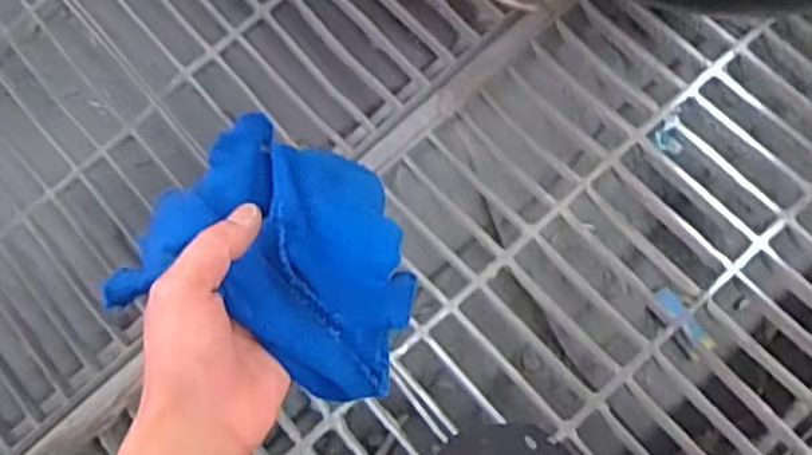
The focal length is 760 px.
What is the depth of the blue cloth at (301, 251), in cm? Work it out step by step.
Edges: (154, 208), (410, 317)
True size ≈ 15.2 cm
Size in pixels = √((410 − 154)² + (317 − 208)²) = 278 px
Depth = focal length × true size ÷ size in pixels = 760 × 15.2 ÷ 278 = 41.6 cm
